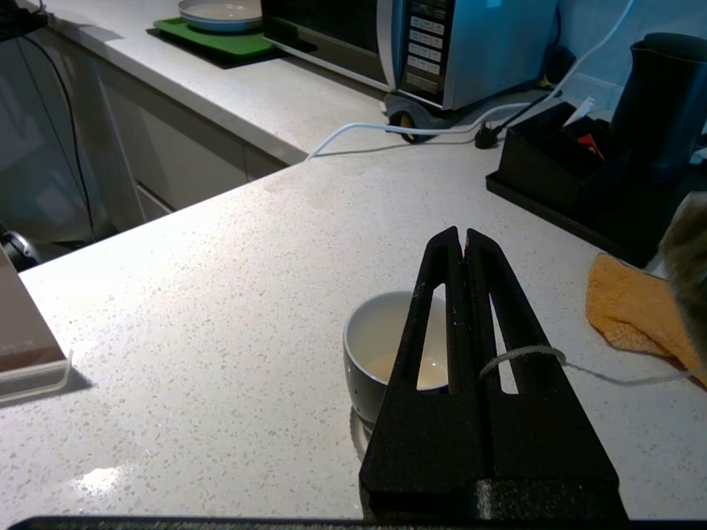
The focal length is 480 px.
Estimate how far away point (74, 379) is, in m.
0.387
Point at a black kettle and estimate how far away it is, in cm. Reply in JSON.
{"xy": [683, 64], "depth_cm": 63.7}
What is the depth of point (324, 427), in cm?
37.8
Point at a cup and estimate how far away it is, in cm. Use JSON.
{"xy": [376, 322], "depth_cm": 34.5}
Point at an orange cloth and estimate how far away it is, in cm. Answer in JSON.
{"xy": [631, 309], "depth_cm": 47.8}
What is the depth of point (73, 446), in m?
0.346
